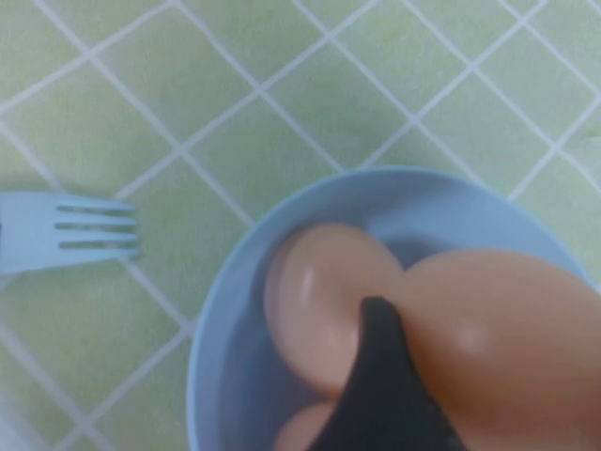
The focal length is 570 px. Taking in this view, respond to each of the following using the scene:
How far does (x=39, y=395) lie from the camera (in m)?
0.179

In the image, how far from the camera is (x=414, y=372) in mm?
85

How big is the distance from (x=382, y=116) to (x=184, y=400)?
0.138 m

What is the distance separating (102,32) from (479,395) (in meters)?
0.200

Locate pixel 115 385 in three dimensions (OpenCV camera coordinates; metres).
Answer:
(-0.057, 0.050, 0.184)

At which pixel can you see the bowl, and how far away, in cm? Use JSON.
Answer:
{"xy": [225, 310], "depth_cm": 16.4}

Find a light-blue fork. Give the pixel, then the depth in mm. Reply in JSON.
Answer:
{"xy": [66, 229], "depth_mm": 192}

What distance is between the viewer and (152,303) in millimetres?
195

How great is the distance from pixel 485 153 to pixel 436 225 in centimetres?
6.6

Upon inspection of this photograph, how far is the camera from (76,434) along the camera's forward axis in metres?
0.177

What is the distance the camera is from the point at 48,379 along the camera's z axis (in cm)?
18.1

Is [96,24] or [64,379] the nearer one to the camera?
[64,379]

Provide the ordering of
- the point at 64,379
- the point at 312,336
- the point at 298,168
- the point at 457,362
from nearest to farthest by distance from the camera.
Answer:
the point at 457,362 < the point at 312,336 < the point at 64,379 < the point at 298,168

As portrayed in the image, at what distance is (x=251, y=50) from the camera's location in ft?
0.788

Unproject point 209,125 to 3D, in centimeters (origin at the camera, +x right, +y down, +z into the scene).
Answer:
(-3.3, -4.2, 22.3)

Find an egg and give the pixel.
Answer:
(498, 329)

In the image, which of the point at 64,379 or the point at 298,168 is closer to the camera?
the point at 64,379

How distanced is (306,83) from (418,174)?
83 millimetres

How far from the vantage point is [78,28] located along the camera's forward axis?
0.748ft

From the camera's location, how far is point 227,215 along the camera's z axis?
0.211m
